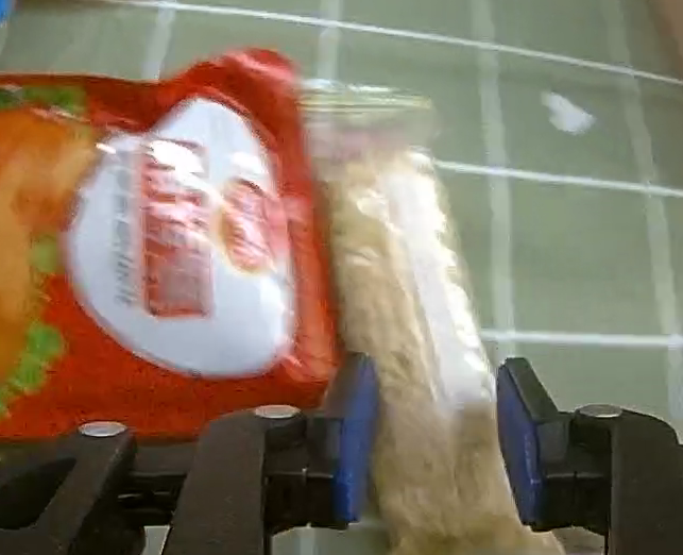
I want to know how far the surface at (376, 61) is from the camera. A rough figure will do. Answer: I'd estimate 23 cm.
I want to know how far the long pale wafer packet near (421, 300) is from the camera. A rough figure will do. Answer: I'd estimate 18 cm.
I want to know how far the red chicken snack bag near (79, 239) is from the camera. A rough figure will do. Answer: I'd estimate 18 cm.
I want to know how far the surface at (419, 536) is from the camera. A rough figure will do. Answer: I'd estimate 15 cm.
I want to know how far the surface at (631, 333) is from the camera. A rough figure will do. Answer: I'd estimate 21 cm.
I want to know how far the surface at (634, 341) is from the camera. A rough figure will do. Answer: I'd estimate 21 cm.
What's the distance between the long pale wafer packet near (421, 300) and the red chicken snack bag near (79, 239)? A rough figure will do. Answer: 8 cm or so.
